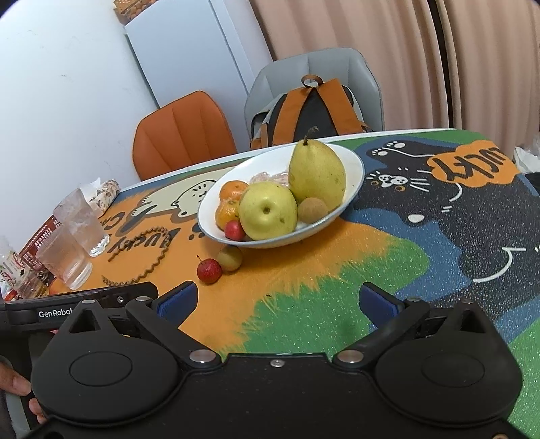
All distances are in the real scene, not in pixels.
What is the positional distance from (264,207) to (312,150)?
7.0cm

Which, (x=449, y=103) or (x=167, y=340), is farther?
(x=449, y=103)

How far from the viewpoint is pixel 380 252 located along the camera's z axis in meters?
0.22

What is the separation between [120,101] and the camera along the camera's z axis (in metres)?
0.91

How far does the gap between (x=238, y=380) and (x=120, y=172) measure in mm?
1157

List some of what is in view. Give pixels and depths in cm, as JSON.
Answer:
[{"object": "loose red fruit", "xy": [209, 270], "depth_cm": 25.0}, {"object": "brown longan", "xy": [313, 209], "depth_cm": 23.0}, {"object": "loose longan", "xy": [230, 258], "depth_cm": 25.0}, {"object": "pear", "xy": [316, 172], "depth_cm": 23.1}, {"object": "white bowl", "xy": [354, 176], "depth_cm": 26.8}]

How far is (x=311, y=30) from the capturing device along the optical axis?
110.8cm

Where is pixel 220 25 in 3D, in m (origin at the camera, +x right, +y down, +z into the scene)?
(-0.242, -0.837, 0.806)

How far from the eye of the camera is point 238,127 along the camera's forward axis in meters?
1.11

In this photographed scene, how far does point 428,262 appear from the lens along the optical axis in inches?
7.51

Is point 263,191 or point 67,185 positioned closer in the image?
point 263,191

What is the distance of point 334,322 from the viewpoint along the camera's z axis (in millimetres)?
183

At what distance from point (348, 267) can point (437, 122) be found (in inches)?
59.27

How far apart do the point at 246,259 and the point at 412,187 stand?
214mm

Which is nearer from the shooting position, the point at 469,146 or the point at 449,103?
the point at 469,146

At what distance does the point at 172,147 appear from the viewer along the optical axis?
1.06m

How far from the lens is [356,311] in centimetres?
18.3

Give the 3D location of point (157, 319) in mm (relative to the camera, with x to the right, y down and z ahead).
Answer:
(-39, 32, 72)
